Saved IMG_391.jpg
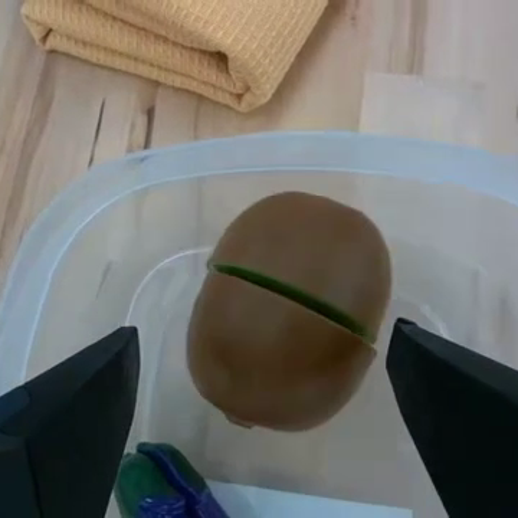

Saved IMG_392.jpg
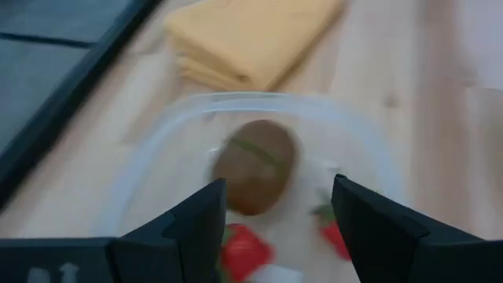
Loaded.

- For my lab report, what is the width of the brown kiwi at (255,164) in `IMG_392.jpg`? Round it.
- Something like 5 cm.
